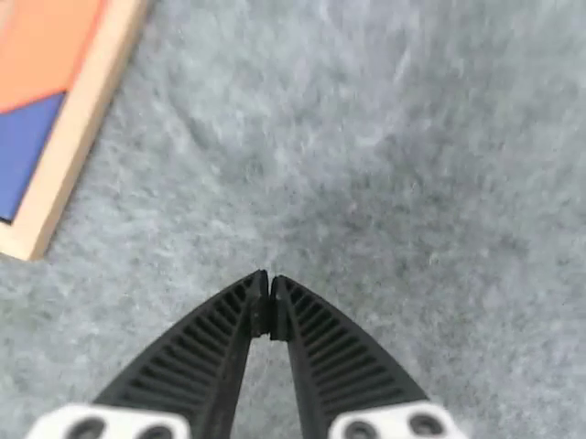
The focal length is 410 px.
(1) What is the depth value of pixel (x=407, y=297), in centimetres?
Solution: Around 16.8 centimetres.
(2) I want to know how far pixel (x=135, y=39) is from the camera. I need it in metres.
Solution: Around 0.155 metres.
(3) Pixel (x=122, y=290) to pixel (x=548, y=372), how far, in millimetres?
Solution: Around 177 millimetres.
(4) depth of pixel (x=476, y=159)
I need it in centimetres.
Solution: Around 17.0 centimetres.
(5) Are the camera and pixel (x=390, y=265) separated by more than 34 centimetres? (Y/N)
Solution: N.
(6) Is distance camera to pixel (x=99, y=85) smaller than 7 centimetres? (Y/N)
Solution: N.
